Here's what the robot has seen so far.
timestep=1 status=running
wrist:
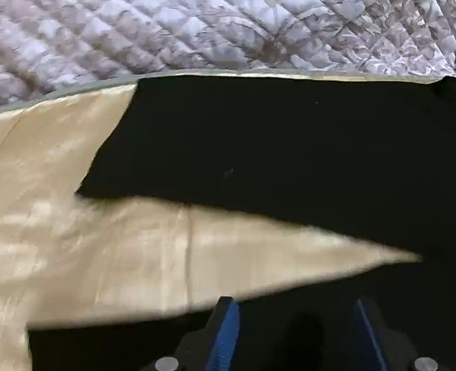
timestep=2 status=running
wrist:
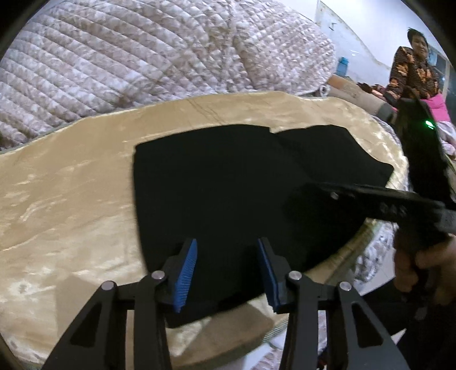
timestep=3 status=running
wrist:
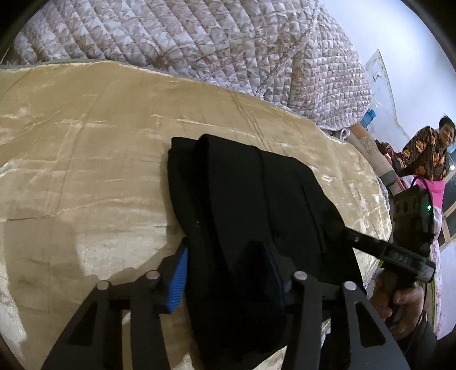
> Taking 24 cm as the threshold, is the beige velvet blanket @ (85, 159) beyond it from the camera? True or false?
False
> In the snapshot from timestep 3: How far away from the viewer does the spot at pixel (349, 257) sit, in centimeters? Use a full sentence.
From where the picture was taken, the spot at pixel (349, 257) is about 14.0 cm away.
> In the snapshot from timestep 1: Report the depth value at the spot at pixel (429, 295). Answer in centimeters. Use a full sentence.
The spot at pixel (429, 295) is at a depth of 13.1 cm.
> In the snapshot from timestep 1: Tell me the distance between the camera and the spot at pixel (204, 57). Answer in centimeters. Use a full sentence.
The estimated depth of the spot at pixel (204, 57) from the camera is 34.9 cm.
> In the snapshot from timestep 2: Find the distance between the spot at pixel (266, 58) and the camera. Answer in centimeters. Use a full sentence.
Along the camera's viewing axis, the spot at pixel (266, 58) is 44.8 cm out.
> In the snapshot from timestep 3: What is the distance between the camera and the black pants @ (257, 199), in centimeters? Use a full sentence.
Judging by eye, the black pants @ (257, 199) are 15.1 cm from the camera.
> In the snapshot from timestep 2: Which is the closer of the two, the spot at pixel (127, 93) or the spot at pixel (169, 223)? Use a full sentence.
Comparing how far the spot at pixel (127, 93) and the spot at pixel (169, 223) are from the camera, the nearer is the spot at pixel (169, 223).
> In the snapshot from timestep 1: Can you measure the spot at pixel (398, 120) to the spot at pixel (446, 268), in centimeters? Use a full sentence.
distance from the spot at pixel (398, 120) to the spot at pixel (446, 268) is roughly 15.2 cm
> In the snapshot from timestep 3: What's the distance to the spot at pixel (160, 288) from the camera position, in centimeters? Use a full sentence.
Seen from the camera, the spot at pixel (160, 288) lies at a depth of 6.7 cm.
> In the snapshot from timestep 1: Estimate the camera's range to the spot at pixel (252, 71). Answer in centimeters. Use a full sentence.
In camera coordinates, the spot at pixel (252, 71) has a depth of 33.7 cm.
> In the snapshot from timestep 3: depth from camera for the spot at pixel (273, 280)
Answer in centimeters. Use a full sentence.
The distance from the camera to the spot at pixel (273, 280) comes out to 7.9 cm.
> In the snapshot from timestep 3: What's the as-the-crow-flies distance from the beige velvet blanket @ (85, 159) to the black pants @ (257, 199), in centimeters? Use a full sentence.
A string stretched from the beige velvet blanket @ (85, 159) to the black pants @ (257, 199) would measure 15.6 cm.
